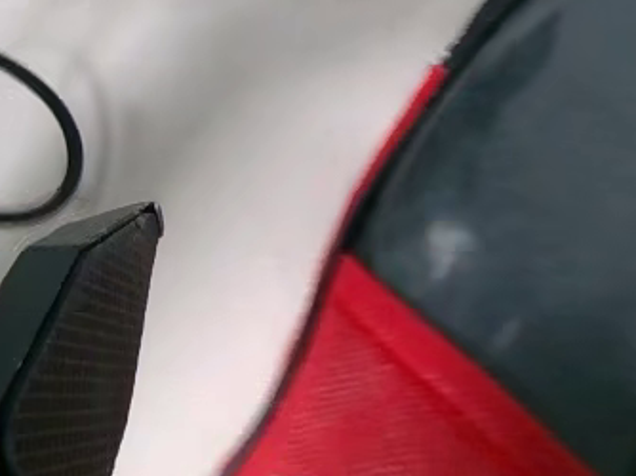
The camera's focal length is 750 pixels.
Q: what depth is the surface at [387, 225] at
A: 18.3 centimeters, roughly.
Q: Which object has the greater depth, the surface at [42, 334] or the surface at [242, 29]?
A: Farther: the surface at [242, 29]
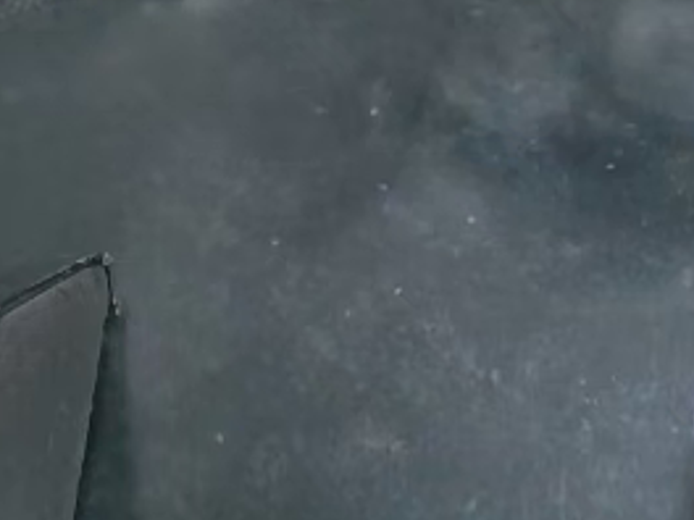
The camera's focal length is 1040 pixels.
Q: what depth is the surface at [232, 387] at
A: 10.5 centimeters, roughly.
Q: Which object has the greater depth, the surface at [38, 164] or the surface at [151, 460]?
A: Farther: the surface at [38, 164]
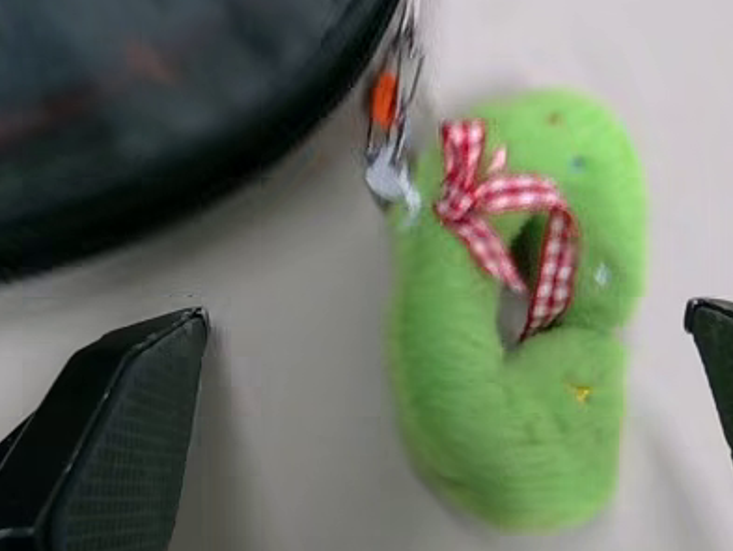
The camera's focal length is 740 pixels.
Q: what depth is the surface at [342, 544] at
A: 10.6 centimeters, roughly.
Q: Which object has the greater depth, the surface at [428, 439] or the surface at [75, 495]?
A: Farther: the surface at [428, 439]
